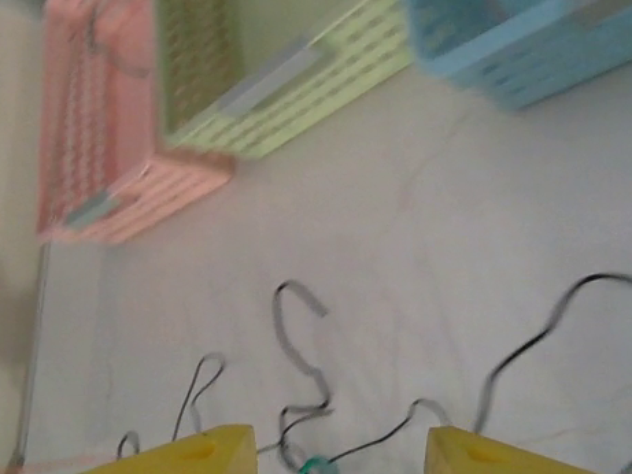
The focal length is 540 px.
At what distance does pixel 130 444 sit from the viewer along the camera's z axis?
0.504 m

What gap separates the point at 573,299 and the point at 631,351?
0.112 ft

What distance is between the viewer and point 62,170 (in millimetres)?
557

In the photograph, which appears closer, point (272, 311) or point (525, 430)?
point (525, 430)

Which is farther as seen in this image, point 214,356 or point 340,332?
point 214,356

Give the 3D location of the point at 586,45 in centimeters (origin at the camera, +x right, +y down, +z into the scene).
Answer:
(11.6, -8.2, 23.0)

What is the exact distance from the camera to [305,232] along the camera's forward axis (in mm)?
390

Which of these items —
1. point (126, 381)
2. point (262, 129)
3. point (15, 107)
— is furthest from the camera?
point (15, 107)

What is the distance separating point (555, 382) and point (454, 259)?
0.085 meters

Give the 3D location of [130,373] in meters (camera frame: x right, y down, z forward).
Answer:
(-0.180, 0.133, 0.524)

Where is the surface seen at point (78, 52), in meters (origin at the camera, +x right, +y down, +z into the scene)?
(-0.264, -0.205, 0.613)

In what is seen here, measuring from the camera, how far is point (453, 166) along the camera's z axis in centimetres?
31.4

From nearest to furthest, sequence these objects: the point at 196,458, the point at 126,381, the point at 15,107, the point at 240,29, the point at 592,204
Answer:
the point at 196,458 → the point at 592,204 → the point at 240,29 → the point at 126,381 → the point at 15,107

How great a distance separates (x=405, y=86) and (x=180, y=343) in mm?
290

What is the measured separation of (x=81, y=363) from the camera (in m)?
0.601

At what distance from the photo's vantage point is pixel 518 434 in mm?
262

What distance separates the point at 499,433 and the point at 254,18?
378mm

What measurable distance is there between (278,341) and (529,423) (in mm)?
188

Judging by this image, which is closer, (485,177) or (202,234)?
(485,177)

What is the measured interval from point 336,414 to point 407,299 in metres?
0.090

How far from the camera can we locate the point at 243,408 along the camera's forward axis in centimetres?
40.5

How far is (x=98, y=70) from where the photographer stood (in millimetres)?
624

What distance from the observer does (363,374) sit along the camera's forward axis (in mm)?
334
